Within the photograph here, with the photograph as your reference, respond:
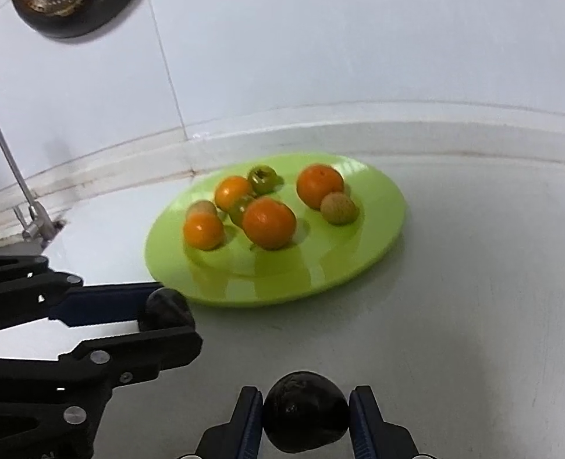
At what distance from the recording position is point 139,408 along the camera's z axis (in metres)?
0.182

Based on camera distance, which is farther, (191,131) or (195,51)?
(191,131)

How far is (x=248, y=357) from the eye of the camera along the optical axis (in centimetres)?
20.2

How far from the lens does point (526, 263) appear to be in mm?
224

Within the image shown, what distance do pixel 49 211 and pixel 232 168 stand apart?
1.138 ft

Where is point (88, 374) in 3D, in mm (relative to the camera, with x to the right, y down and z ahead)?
(-63, 43, 96)

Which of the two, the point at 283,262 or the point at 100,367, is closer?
the point at 100,367

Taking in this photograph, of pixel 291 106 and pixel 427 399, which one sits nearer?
pixel 427 399

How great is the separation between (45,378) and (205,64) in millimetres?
383

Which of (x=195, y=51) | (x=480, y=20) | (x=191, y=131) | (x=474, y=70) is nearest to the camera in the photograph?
(x=480, y=20)

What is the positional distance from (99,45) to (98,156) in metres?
0.165

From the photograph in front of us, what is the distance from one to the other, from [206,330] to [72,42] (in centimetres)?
42.1

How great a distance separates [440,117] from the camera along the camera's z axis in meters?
0.372

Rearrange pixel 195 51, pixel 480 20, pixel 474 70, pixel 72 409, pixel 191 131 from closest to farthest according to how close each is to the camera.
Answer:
pixel 72 409
pixel 480 20
pixel 474 70
pixel 195 51
pixel 191 131

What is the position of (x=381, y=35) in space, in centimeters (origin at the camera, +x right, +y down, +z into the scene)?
(10.1, -21.7, 34.0)

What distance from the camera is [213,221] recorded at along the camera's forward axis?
286 mm

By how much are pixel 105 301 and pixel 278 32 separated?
33.4 centimetres

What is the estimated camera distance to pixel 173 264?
27.1cm

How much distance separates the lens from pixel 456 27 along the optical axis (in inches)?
12.42

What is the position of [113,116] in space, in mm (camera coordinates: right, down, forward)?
(-227, -162, 433)

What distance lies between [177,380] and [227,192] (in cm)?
17.9

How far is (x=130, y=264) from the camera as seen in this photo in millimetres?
312

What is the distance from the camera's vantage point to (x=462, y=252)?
0.808ft
